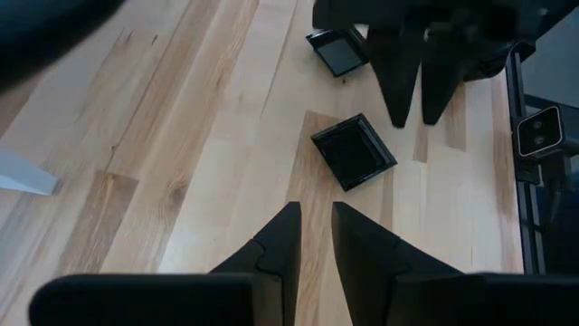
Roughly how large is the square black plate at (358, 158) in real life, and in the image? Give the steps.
Actual size ≈ 6.1 cm
Opposite edges: (337, 124), (370, 177)
Apparent size = √((370 - 337)² + (177 - 124)²) = 62 px
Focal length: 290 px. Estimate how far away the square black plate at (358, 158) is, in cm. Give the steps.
Depth = focal length · actual size / apparent size = 290 · 6.1 / 62 = 28.5 cm
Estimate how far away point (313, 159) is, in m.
0.288
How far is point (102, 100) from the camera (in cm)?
28.5
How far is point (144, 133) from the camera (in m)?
0.278
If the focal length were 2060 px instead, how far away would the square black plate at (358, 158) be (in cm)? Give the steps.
Depth = focal length · actual size / apparent size = 2060 · 6.1 / 62 = 202.7 cm
